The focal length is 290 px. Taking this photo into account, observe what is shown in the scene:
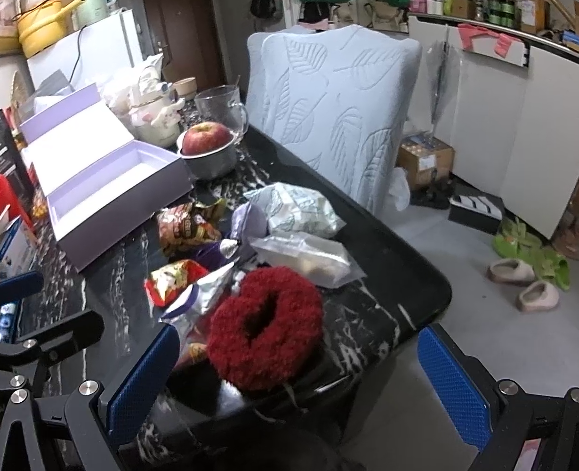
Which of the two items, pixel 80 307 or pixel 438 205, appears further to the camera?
pixel 438 205

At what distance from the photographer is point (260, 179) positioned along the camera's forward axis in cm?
42.7

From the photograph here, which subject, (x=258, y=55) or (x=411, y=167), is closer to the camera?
(x=258, y=55)

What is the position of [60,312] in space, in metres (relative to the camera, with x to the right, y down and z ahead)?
(-0.290, 0.096, 0.273)

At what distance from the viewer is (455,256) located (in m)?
1.177

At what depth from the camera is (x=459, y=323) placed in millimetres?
928

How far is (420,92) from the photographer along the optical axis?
1469 millimetres

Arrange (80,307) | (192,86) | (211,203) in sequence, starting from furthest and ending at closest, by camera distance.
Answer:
(192,86) > (211,203) > (80,307)

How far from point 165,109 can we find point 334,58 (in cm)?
36.6

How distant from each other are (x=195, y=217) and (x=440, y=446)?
90.3 centimetres

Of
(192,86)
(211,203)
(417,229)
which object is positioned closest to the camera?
(211,203)

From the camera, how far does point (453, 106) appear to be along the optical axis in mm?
1305

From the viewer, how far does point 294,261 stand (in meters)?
0.240

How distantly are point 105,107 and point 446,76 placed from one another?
1570mm

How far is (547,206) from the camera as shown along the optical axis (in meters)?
1.018

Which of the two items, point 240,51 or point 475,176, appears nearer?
point 475,176

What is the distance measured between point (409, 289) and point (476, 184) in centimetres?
152.2

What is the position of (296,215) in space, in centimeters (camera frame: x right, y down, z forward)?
(0.7, -2.0, 28.4)

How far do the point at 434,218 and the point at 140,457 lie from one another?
5.006ft

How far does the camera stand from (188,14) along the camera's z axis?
2.837 metres

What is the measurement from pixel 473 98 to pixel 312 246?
1.494 m

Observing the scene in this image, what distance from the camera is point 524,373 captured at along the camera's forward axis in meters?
0.703

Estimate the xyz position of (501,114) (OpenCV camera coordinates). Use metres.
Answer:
(1.033, -0.602, 1.049)
